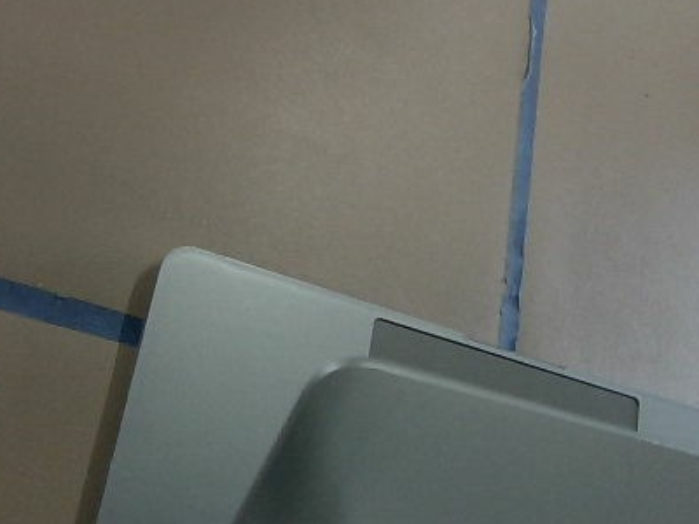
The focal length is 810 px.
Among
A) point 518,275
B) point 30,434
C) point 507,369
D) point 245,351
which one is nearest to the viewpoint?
point 30,434

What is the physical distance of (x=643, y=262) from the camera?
15.77 inches

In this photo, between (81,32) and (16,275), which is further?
(81,32)

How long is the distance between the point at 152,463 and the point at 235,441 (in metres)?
0.029

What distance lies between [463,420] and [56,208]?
15.7 centimetres

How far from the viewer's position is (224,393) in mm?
273

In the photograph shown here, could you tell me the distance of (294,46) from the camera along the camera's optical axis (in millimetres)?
326

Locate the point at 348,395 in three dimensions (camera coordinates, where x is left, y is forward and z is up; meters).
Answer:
(0.000, 0.172, -0.028)

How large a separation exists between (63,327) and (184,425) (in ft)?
0.166

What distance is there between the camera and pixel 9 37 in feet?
0.881

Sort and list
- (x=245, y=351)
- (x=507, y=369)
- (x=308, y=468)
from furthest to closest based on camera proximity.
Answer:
(x=507, y=369) → (x=245, y=351) → (x=308, y=468)

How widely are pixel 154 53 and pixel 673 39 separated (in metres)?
0.292

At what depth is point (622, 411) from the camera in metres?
0.363

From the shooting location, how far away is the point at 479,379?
0.327 m

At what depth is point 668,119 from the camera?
432mm

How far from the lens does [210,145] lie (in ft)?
0.978

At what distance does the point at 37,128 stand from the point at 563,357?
0.236m

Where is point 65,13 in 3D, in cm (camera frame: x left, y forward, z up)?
(10.1, 28.0, 8.8)

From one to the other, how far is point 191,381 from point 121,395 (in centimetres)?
2.3

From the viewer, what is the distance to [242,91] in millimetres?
310

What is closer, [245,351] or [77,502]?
[77,502]

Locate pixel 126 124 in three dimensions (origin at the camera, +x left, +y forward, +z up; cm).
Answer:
(7.9, 28.3, 4.9)

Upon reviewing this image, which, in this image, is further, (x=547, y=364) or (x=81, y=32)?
(x=547, y=364)
